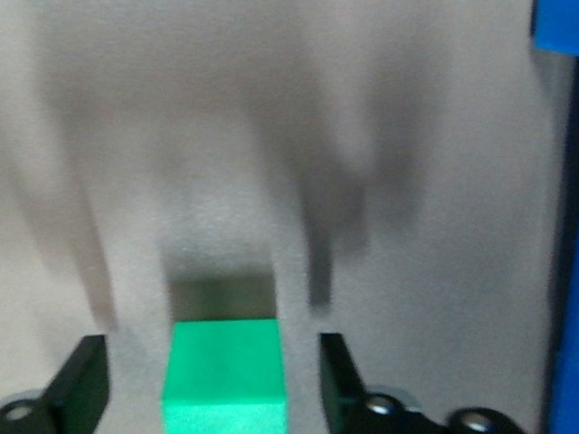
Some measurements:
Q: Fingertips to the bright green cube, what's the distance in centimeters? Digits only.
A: 3.2
